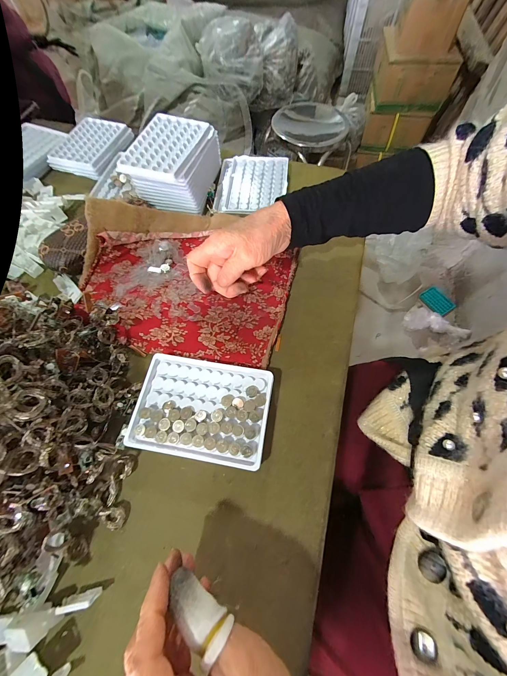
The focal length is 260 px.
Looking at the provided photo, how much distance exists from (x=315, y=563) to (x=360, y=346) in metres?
1.007

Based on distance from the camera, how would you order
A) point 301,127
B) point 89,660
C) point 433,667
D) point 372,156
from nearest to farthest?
point 89,660
point 433,667
point 301,127
point 372,156

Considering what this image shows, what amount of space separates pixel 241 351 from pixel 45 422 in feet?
0.620

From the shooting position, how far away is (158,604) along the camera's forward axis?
0.496ft

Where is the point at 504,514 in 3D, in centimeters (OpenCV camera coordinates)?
(12.5, 8.8, 12.9)

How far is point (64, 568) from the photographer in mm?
223

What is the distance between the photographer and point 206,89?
113.8cm

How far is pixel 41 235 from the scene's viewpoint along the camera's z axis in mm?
368

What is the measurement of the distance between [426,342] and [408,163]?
99.5cm

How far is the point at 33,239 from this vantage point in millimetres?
366

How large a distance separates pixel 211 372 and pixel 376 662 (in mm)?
319

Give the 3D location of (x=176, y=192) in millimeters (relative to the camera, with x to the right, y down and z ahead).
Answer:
(-108, -203, 362)

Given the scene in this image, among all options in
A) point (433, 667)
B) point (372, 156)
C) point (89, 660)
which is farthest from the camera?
point (372, 156)

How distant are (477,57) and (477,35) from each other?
24.7 cm

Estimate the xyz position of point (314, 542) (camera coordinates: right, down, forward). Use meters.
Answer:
(0.054, 0.181, 0.228)

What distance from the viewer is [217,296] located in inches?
12.89

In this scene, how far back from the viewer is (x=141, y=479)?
251 millimetres

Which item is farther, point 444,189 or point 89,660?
point 444,189

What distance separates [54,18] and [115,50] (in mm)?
1028

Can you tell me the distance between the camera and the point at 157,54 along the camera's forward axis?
1.054 meters

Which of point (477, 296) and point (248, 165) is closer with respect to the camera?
point (248, 165)

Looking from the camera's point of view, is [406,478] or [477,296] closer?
[406,478]

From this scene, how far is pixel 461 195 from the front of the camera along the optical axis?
10.11 inches
